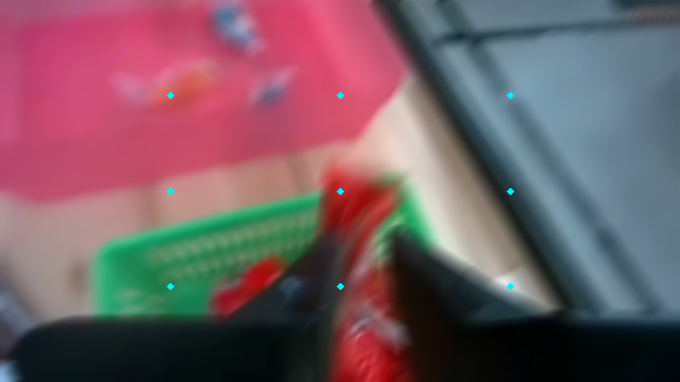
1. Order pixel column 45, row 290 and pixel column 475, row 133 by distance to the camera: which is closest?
Pixel column 45, row 290.
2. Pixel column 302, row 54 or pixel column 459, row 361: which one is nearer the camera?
Pixel column 459, row 361.
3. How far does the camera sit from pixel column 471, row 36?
175.3 cm.
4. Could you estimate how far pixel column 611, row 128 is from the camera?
161.7 cm.
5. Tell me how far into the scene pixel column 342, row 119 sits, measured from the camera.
23.2 cm.
